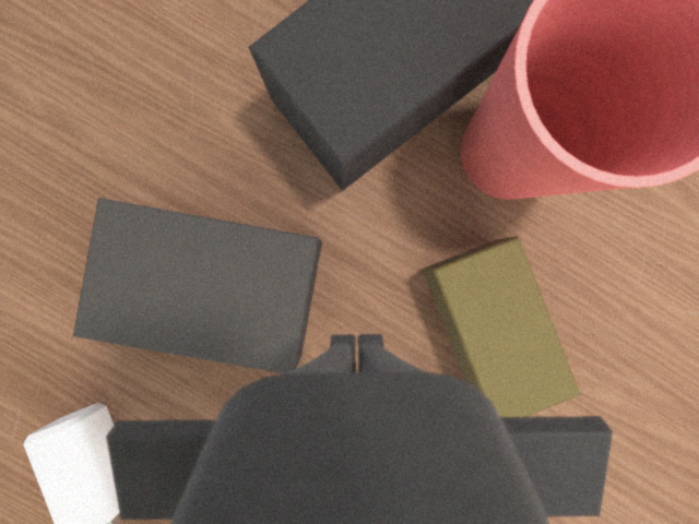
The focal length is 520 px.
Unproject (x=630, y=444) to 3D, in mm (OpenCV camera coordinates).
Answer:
(141, 92, 261)

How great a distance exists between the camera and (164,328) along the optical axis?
212mm

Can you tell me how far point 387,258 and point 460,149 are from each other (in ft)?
0.216

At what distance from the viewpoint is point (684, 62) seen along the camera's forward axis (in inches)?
6.66

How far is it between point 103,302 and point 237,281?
0.055 metres

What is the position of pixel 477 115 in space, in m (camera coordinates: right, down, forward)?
(0.052, -0.060, 0.212)

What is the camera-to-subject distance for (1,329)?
0.844 ft

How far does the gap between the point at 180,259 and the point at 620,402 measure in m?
0.223

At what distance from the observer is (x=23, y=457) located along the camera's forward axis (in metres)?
0.257

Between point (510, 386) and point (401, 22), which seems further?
point (510, 386)

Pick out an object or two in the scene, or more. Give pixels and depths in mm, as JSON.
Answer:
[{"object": "plug", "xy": [75, 467], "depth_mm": 222}, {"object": "block", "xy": [501, 328], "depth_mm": 225}, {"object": "box", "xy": [197, 286], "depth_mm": 212}, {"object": "cup", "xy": [590, 100], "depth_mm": 219}]

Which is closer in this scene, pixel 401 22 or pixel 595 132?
pixel 401 22

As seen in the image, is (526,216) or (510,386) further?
(526,216)

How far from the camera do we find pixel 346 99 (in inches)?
7.60

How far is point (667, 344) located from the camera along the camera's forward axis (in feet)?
0.859

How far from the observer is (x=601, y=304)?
0.858 ft

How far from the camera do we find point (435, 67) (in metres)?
0.194

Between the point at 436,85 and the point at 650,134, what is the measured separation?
0.255 feet
